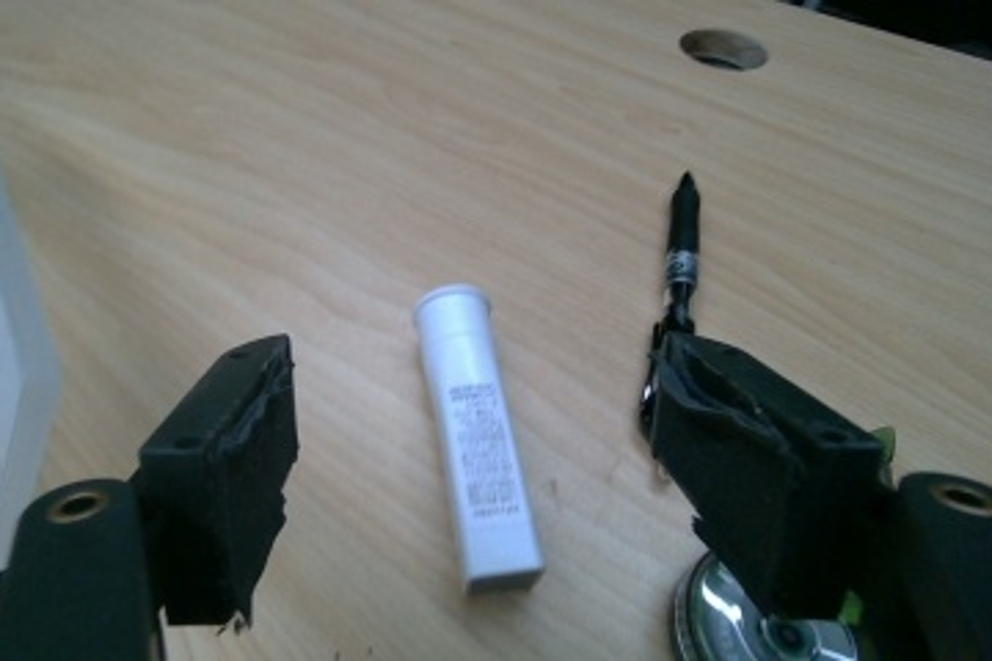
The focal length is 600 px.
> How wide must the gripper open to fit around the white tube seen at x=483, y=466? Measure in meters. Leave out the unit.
0.019
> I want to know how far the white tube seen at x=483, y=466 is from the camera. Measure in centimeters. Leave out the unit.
15.8
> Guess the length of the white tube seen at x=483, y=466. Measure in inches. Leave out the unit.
3.5
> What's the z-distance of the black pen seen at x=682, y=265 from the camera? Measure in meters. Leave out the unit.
0.222
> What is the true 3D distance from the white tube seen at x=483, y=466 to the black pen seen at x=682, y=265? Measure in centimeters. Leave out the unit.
11.8
